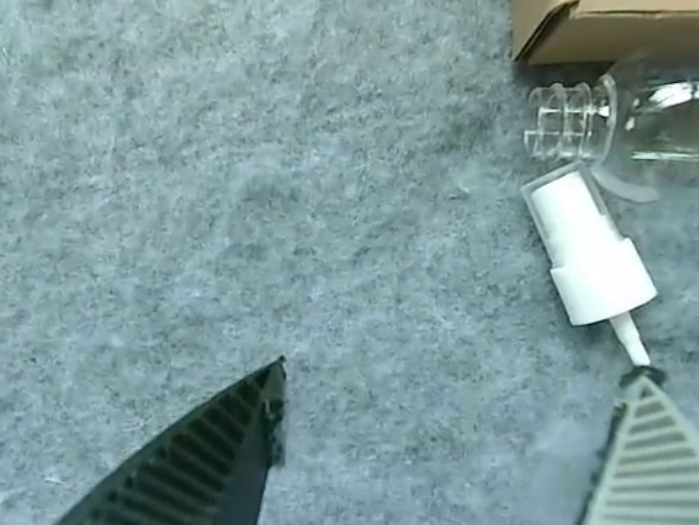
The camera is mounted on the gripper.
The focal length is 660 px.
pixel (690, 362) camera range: 7.6 in
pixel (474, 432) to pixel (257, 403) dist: 3.6 in
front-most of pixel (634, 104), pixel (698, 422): Pixel (634, 104)
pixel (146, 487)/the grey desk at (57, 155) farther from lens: The grey desk at (57, 155)
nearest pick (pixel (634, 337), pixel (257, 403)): Pixel (257, 403)
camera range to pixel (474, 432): 7.6 in
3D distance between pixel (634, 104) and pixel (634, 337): 2.5 in
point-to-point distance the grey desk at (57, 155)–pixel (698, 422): 8.0 in
